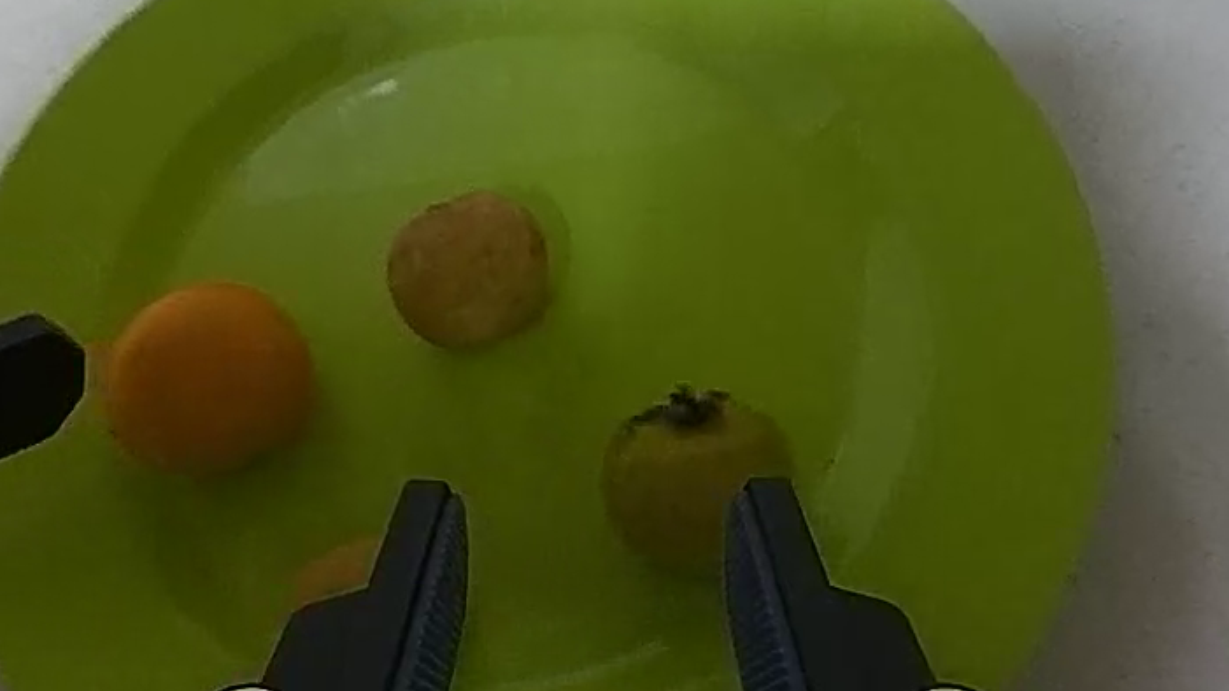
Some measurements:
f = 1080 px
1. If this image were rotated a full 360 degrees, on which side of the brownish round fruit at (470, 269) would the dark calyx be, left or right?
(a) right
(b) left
(a)
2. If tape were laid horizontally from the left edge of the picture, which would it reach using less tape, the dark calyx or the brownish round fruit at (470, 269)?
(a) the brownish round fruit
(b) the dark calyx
(a)
